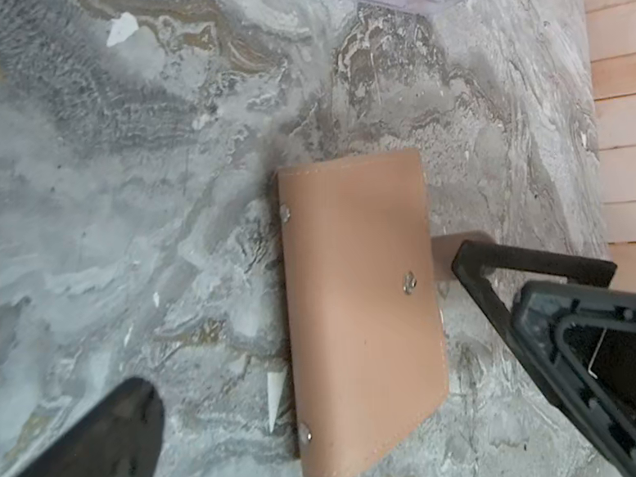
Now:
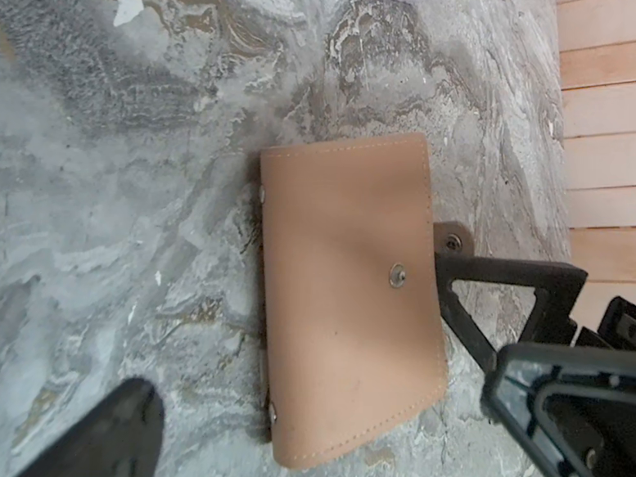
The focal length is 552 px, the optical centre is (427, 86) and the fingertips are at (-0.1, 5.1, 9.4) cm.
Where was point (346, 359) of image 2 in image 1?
[364, 375]
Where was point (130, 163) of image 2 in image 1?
[125, 182]
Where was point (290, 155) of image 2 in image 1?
[291, 170]
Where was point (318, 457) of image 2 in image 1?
[343, 473]
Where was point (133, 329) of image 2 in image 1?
[130, 352]
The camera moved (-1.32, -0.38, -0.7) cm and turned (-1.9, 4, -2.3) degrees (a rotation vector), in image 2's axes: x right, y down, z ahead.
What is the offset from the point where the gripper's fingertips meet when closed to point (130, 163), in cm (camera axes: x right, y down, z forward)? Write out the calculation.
Match in image 1: (125, 182)
Lens distortion: small
Corrected for the turn = (125, 182) rotated by (1.9, -4, 2.3) degrees = (71, 153)
Shift in x = 71 − 130 = -59 px
Pixels from centre = 71 − 427 = -356 px
Depth = (focal length × move right − pixels from centre × move ahead) ÷ shift = (552 × (-1.32) − (-356) × (-0.7)) ÷ (-59) = (-728.64 − 249.2) ÷ (-59) = -977.84 ÷ (-59) = 16.6 cm
Right of the camera = (x − centre x) × depth ÷ focal length = (130 − 427) × 16.6 ÷ 552 = -8.9 cm
Down from the camera = (y − centre y) × depth ÷ focal length = (163 − 86) × 16.6 ÷ 552 = 2.3 cm
Offset = (right, down, depth) − fingertips = (-8.9, 2.3, 16.6) − (-0.1, 5.1, 9.4) = (-8.8, -2.8, 7.2) cm
Between the fingers? no
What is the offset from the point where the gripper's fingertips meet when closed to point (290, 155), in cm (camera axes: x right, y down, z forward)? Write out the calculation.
Match in image 1: (291, 170)
Lens distortion: small
Corrected for the turn = (291, 170) rotated by (1.9, -4, 2.3) degrees = (247, 146)
Shift in x = 247 − 290 = -43 px
Pixels from centre = 247 − 427 = -180 px
Depth = (focal length × move right − pixels from centre × move ahead) ÷ shift = (552 × (-1.32) − (-180) × (-0.7)) ÷ (-43) = (-728.64 − 126) ÷ (-43) = -854.64 ÷ (-43) = 19.9 cm
Right of the camera ≈ -4.9 cm
Down from the camera ≈ 2.3 cm
Offset = (right, down, depth) − fingertips = (-4.9, 2.3, 19.9) − (-0.1, 5.1, 9.4) = (-4.8, -2.8, 10.5) cm
Between the fingers? no
